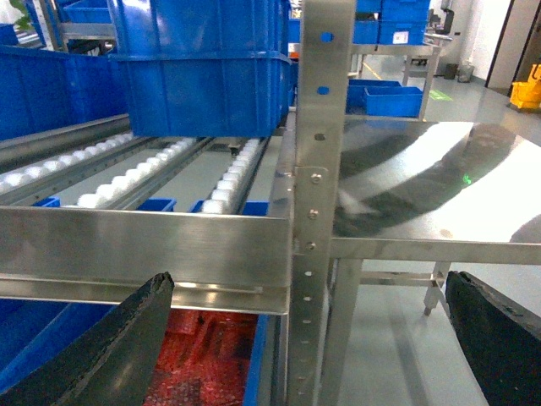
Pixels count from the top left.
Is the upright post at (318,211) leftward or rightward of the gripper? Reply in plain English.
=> To bring the tool in line with the upright post at (318,211), nudge it right.
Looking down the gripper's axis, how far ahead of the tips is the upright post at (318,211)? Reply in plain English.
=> The along-axis distance from the fingertips to the upright post at (318,211) works out to 11.0 inches.
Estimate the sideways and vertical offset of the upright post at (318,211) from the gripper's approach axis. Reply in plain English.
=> In the end effector's frame, pointing the fingers straight at the upright post at (318,211) calls for a shift of 1.4 inches to the right and 5.4 inches down.
